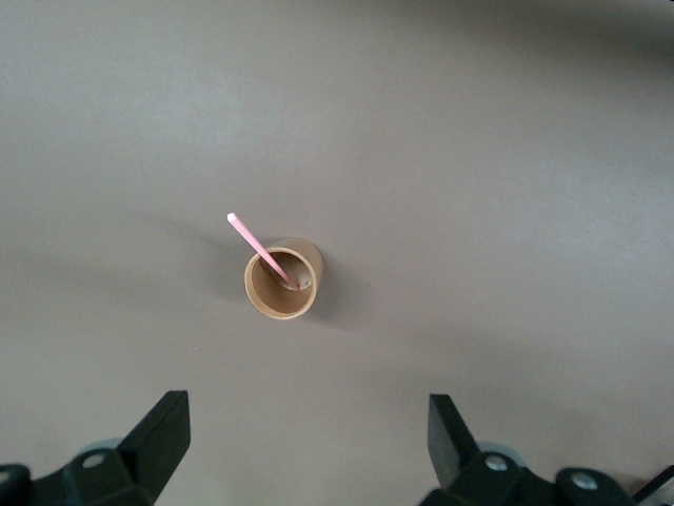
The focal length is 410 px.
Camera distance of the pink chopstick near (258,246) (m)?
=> It's about 0.422 metres away.
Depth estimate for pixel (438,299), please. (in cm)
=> 57.8 centimetres.
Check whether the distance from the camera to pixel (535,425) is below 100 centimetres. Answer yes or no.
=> Yes.
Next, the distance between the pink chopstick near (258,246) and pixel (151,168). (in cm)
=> I'd say 25.3 centimetres.
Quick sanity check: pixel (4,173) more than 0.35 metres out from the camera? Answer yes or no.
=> Yes.
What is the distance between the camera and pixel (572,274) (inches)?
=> Looks like 22.4 inches.
